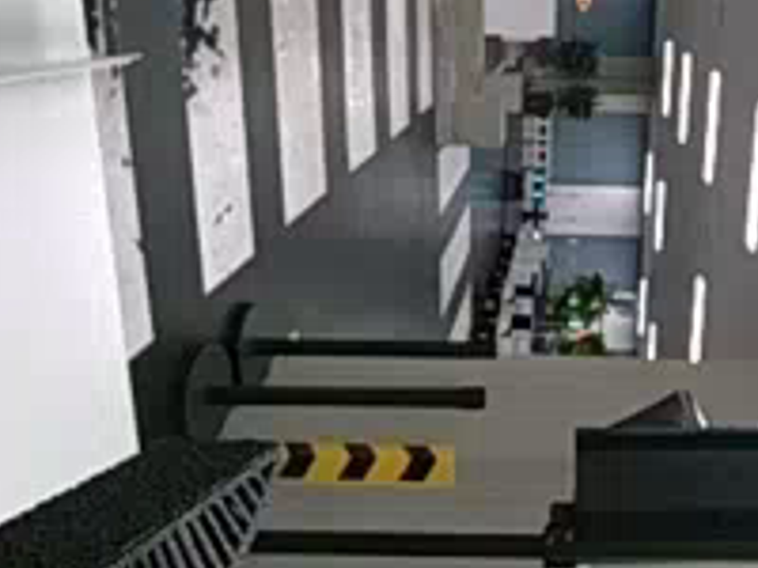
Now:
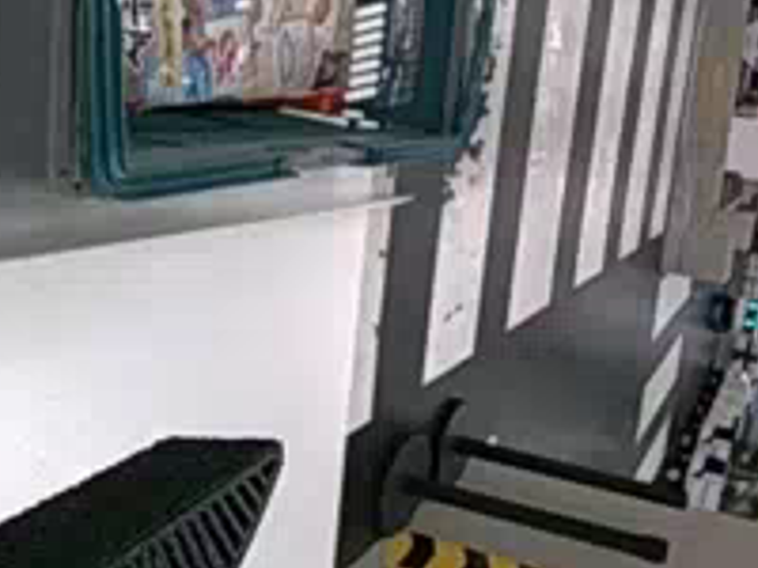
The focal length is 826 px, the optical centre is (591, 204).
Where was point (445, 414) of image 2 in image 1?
[236, 320]
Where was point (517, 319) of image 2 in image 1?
[294, 213]
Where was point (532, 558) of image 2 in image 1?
[356, 435]
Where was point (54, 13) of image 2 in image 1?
out of view
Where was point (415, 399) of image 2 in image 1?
[199, 310]
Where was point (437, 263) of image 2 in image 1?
[193, 164]
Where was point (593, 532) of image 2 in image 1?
[411, 395]
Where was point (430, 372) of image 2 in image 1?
[210, 280]
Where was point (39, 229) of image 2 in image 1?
out of view
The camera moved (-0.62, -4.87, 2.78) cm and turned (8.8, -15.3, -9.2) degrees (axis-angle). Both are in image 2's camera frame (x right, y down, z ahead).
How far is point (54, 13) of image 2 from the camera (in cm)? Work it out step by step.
In image 1: out of view, so can't triangulate
Depth ≈ 25.4 cm
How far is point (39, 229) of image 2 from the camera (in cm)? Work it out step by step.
In image 1: out of view, so can't triangulate
Depth ≈ 41.5 cm
